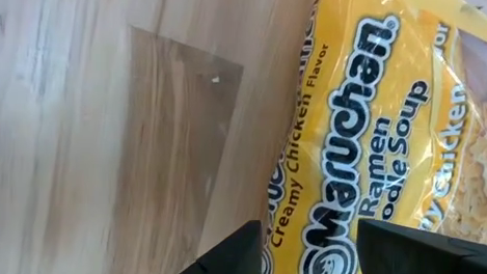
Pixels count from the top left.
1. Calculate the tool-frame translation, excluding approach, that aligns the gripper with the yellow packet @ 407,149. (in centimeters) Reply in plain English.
In gripper coordinates, pointing the fingers straight at the yellow packet @ 407,149 calls for a shift of 3.8 cm to the right and 2.2 cm up.
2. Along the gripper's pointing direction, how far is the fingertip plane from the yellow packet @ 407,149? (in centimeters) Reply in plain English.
Along where the gripper points, the separation between its tips and the yellow packet @ 407,149 is 2.5 cm.
